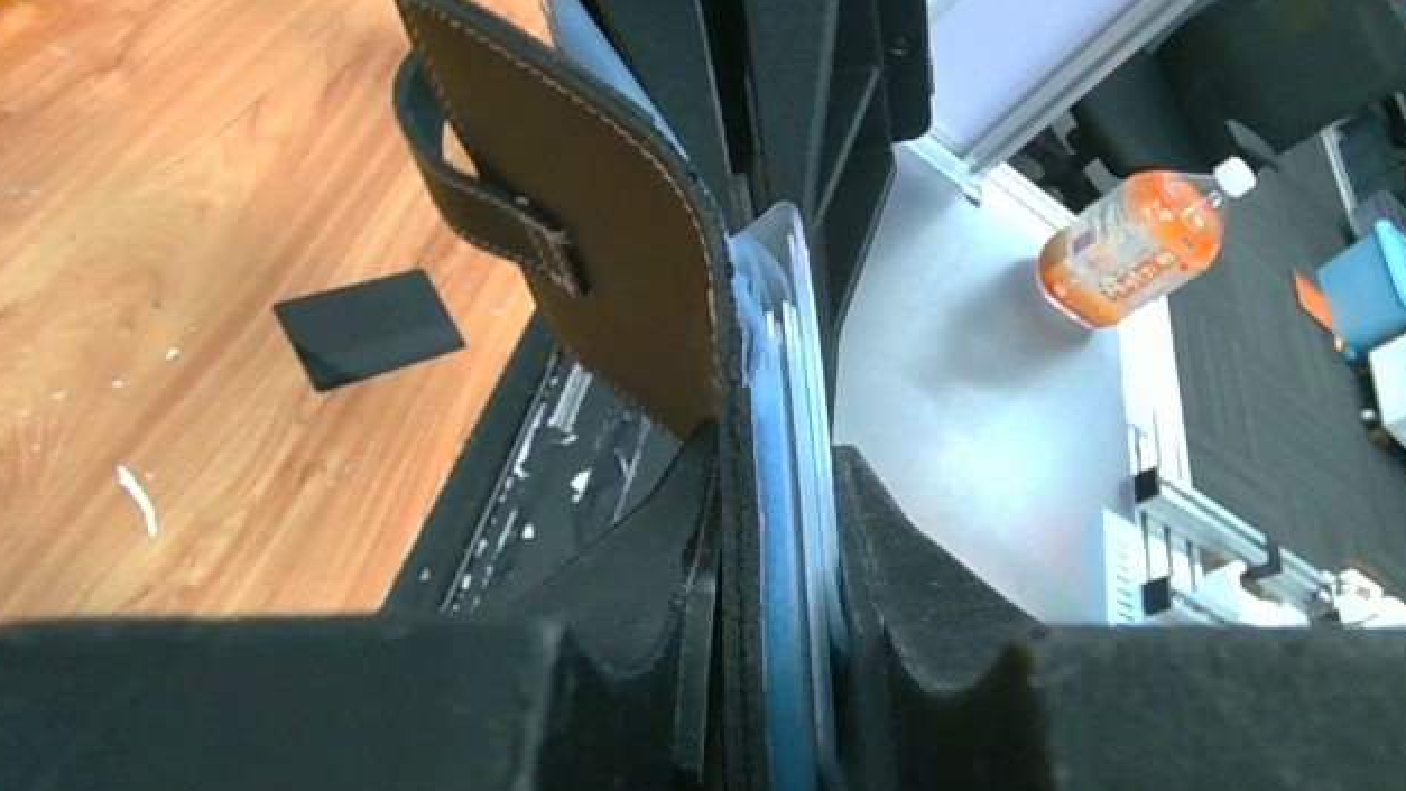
Prompt: In image coordinates where x increases rightward, what sign, negative or positive, does the horizontal displacement from the orange bottle at (1142, 238) to the small plain black slab at (368, 328) have?
[A] negative
[B] positive
Response: A

Prompt: If something moved straight from the lens to each object at the same pace, which trip, to the small plain black slab at (368, 328) or the orange bottle at (1142, 238), would be quicker?
[A] the small plain black slab
[B] the orange bottle
Response: A

Prompt: From the camera's view, a person staring at the small plain black slab at (368, 328) hears 'look at the orange bottle at (1142, 238)'. Which way do they turn, left or right?
[A] right
[B] left
Response: A

Prompt: With a single light equally far from each, which of the orange bottle at (1142, 238) or the small plain black slab at (368, 328) would shade a tinier patch of the surface behind it?
[A] the small plain black slab
[B] the orange bottle
Response: A

Prompt: If a label said the small plain black slab at (368, 328) is longer than the orange bottle at (1142, 238), would the label be inaccurate?
[A] yes
[B] no
Response: A

